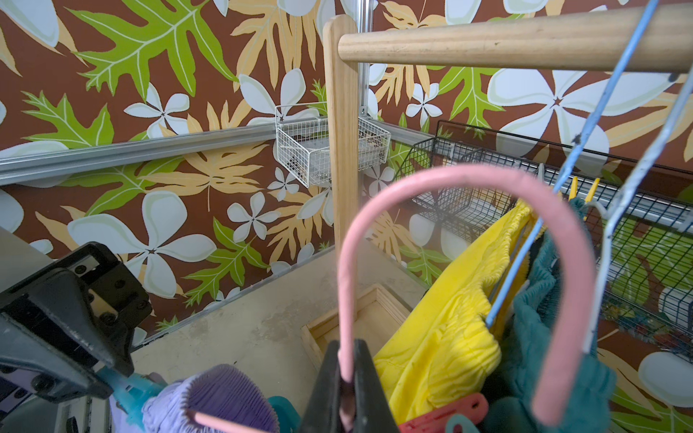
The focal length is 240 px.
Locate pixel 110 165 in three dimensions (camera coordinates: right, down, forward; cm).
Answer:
(-40.7, -8.2, 42.1)

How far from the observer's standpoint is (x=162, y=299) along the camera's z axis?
1.992 ft

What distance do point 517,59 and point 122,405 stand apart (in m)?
0.331

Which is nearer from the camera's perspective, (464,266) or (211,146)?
(464,266)

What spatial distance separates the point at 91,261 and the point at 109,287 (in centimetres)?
2.2

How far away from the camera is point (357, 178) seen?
1.372 ft

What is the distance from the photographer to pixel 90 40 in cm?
37.3

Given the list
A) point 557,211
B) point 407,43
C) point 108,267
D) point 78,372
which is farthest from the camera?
point 407,43

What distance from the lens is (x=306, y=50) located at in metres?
0.591

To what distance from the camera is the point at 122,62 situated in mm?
402

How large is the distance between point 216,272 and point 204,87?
0.435 m

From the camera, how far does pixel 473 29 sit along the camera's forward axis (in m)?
0.187

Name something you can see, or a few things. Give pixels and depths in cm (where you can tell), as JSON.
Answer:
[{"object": "pink hanger", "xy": [449, 175]}, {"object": "teal clothespin", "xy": [126, 386], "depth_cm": 15.0}]

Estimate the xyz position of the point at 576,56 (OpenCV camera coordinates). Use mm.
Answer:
(140, -90, 146)

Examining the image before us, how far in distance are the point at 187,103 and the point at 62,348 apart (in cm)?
44.9

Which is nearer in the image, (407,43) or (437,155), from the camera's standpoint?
(407,43)

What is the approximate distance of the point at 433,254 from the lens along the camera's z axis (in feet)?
2.337

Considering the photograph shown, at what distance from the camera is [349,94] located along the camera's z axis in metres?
0.346
